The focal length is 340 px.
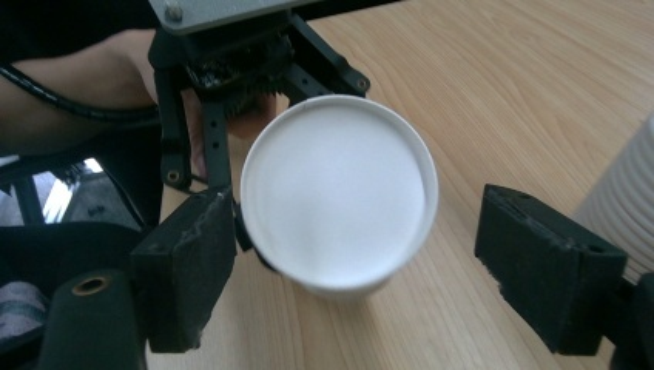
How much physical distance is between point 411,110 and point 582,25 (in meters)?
0.251

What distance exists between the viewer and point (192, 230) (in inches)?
2.72

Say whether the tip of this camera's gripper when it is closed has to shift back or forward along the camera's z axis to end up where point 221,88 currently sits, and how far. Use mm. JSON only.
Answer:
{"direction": "forward", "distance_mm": 47}

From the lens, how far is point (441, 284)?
0.648 feet

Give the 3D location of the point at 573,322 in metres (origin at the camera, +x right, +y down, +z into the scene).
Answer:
(0.047, 0.027, 0.064)

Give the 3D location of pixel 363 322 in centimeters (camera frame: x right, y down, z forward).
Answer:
(2.1, 7.8, 18.8)

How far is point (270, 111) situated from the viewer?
0.198 m

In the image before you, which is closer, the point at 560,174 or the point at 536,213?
the point at 536,213

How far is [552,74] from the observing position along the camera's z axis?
1.062ft

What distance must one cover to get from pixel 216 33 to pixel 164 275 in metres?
0.127

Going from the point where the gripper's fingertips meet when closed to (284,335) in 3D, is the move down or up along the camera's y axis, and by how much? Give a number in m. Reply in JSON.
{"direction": "down", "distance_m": 0.078}

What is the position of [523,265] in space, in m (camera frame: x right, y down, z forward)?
(0.044, 0.018, 0.075)

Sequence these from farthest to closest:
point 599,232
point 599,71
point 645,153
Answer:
1. point 599,71
2. point 599,232
3. point 645,153

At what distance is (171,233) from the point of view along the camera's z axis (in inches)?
2.65

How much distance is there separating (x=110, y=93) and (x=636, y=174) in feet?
1.092

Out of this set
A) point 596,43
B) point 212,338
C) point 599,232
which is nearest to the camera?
point 599,232

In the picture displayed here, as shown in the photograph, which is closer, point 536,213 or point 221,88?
point 536,213

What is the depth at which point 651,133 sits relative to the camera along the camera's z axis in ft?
0.425

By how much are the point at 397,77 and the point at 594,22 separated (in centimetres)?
24.6

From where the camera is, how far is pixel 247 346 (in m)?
0.187

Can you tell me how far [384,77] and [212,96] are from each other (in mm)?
236

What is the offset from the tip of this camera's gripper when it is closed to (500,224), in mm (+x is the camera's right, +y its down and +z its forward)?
(34, 3, -31)

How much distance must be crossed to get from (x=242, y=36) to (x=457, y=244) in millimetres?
173

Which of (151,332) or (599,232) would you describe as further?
(599,232)

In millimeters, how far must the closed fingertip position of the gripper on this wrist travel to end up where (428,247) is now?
122

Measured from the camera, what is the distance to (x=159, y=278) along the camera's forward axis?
61 mm

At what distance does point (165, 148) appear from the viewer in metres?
0.153
